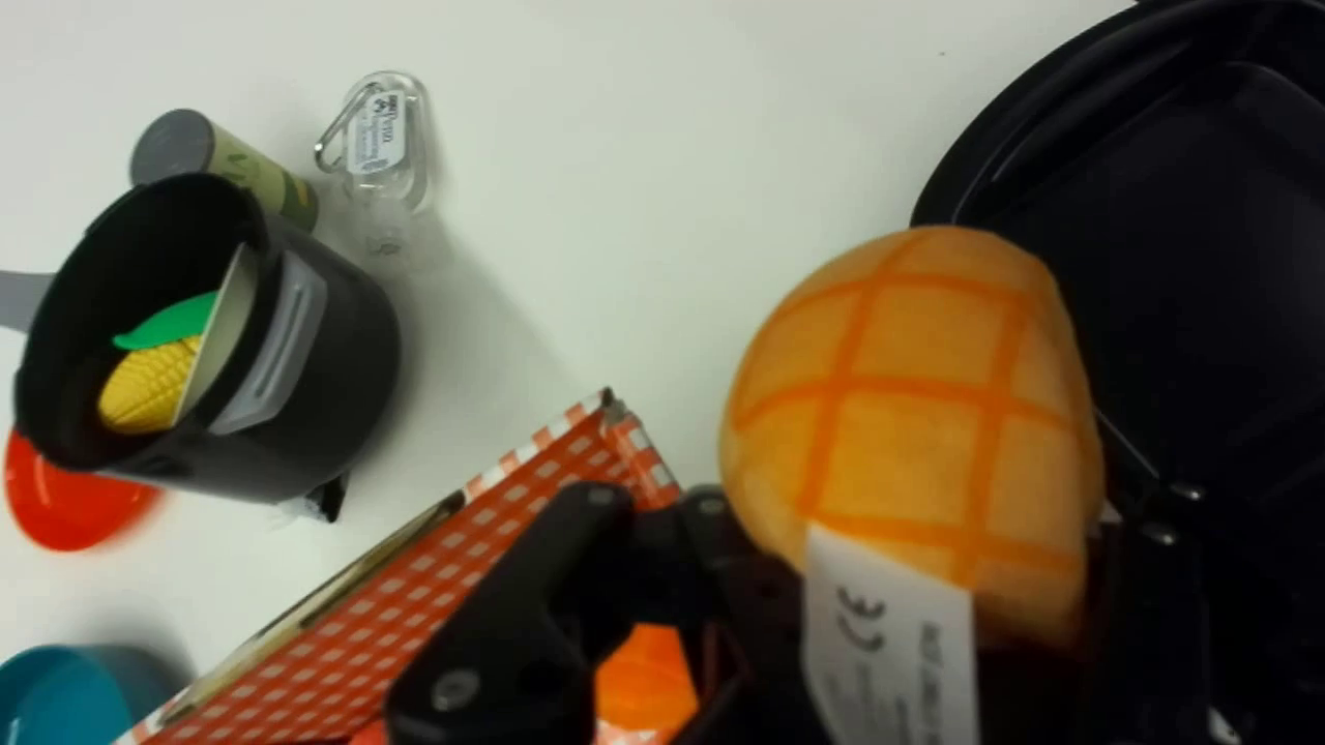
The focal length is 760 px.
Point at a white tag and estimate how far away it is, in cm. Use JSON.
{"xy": [890, 643], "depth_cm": 8.8}
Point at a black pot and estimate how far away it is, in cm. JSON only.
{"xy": [352, 374], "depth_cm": 28.8}
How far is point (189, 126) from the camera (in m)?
0.316
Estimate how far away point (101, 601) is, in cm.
36.1
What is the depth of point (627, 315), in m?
0.309
